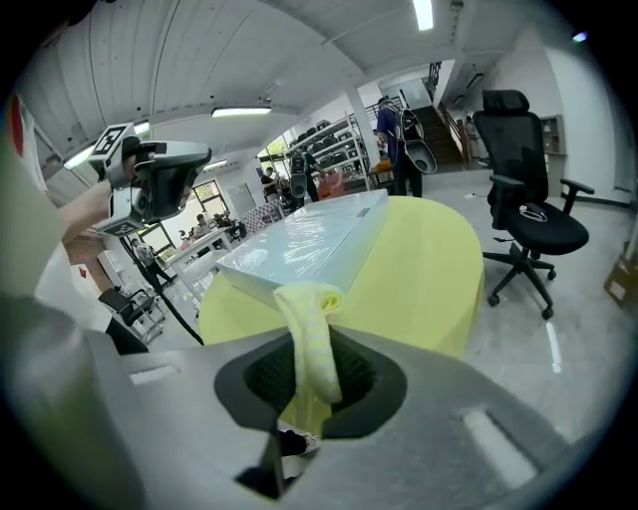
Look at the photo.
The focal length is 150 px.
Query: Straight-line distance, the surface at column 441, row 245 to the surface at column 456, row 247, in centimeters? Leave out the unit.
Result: 2
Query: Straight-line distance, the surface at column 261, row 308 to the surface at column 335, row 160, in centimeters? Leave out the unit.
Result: 368
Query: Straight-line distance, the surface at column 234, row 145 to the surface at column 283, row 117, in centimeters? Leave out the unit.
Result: 167
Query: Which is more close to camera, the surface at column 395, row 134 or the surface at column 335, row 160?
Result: surface at column 395, row 134
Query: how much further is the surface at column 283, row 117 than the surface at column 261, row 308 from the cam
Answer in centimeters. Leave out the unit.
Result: 293
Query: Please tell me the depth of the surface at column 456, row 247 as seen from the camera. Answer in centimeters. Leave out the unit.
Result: 17
